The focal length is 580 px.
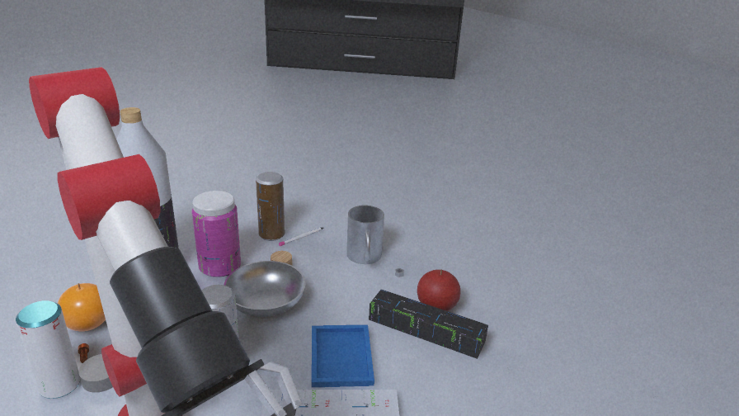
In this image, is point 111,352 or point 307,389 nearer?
point 111,352

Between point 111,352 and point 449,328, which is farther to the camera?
point 449,328

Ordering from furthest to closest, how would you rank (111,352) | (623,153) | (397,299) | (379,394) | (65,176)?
(623,153) > (397,299) > (379,394) > (111,352) > (65,176)

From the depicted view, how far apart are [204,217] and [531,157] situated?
971 mm

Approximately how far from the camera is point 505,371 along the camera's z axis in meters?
0.878

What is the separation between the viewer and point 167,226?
3.237 ft

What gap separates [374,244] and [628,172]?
841mm

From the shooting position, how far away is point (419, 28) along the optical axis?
2.139 metres

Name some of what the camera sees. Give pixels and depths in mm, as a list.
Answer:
- pen [300,236]: 1176 mm
- bolt [83,352]: 857 mm
- box [429,323]: 913 mm
- jar [216,233]: 1002 mm

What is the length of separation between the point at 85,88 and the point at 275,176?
22.82 inches

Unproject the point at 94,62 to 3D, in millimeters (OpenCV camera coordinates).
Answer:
(-1055, -558, 2206)

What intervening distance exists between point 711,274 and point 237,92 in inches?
58.97

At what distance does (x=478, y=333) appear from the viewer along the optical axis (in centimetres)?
89.8

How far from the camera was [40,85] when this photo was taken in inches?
21.10

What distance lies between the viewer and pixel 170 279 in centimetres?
45.9

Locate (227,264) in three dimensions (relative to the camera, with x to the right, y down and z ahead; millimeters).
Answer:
(-257, 102, 1041)

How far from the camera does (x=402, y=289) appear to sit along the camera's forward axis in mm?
1047

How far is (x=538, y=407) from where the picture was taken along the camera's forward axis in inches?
32.30
